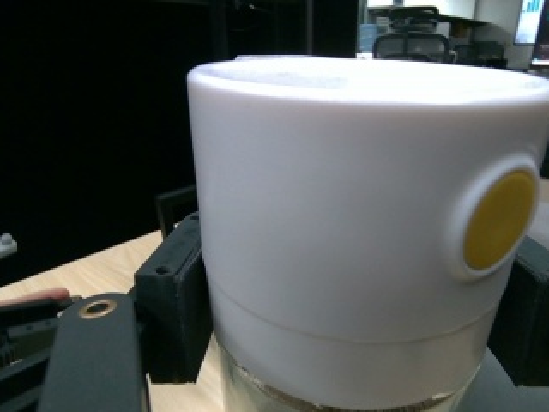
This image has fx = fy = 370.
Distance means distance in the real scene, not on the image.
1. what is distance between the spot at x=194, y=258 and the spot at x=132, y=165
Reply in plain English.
The distance of the spot at x=194, y=258 from the spot at x=132, y=165 is about 126.5 centimetres.
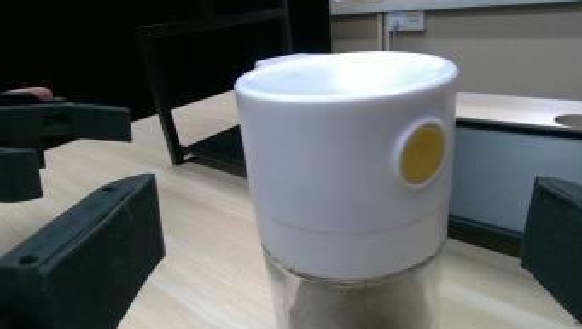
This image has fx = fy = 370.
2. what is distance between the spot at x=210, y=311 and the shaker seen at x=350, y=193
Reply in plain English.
The distance of the spot at x=210, y=311 from the shaker seen at x=350, y=193 is about 16.4 centimetres.
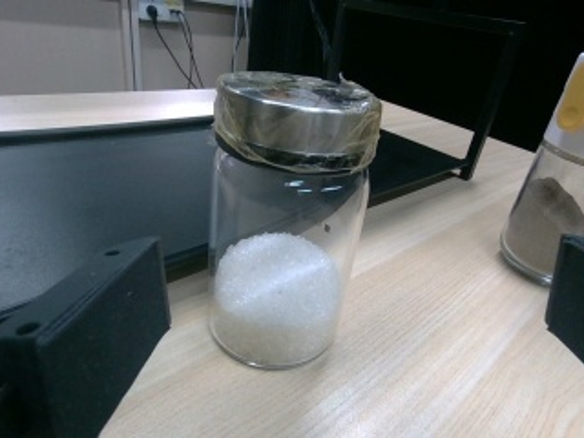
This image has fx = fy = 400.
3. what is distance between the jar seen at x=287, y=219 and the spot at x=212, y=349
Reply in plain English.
The distance of the jar seen at x=287, y=219 from the spot at x=212, y=349 is about 6.4 centimetres.
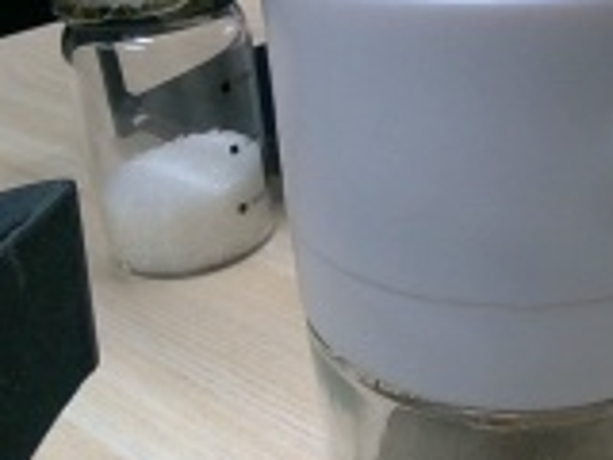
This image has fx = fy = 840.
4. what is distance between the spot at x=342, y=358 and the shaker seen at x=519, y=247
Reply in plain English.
The distance of the spot at x=342, y=358 from the shaker seen at x=519, y=247 is about 3.2 centimetres.
